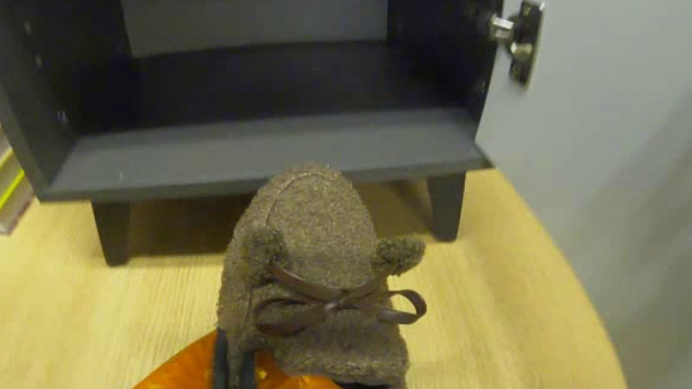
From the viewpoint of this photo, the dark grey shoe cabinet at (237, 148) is 0.304 meters away.
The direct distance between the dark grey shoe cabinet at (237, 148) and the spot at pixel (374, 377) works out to 0.240 meters.
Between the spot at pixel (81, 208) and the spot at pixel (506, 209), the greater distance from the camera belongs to the spot at pixel (506, 209).
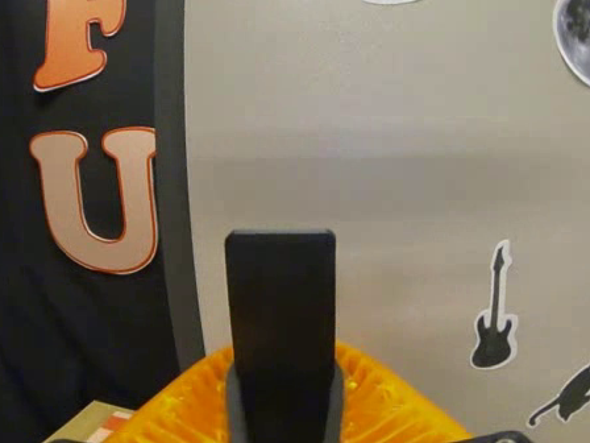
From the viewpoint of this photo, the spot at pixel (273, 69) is 0.136 meters away.
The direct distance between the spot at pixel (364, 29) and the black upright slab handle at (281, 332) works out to 0.114 meters.
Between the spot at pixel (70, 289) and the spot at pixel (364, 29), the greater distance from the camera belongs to the spot at pixel (70, 289).
